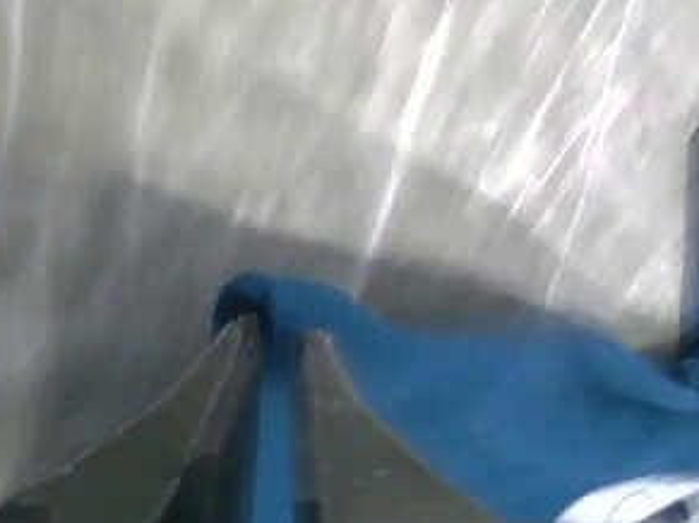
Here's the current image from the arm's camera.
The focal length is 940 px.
Prompt: Is the point at <532, 85> more in the foreground than the point at <342, 154>?
A. No
B. Yes
Response: A

Prompt: Along the optical axis, what's the offset from the point at <349, 154> to the point at <512, 257>?
A. 12 centimeters
B. 7 centimeters
Response: B

Prompt: depth from camera for the point at <94, 435>
A. 44 centimeters
B. 24 centimeters
Response: B

Prompt: Range to the point at <325, 169>?
A. 26 centimeters
B. 13 centimeters
C. 6 centimeters
D. 55 centimeters
Response: A

Prompt: Please verify whether the lens is less than 90 centimeters from the point at <558, 320>.
A. No
B. Yes
Response: B

Prompt: Calculate the distance from the point at <532, 85> to the point at <94, 435>.
A. 9 centimeters
B. 4 centimeters
C. 18 centimeters
Response: C

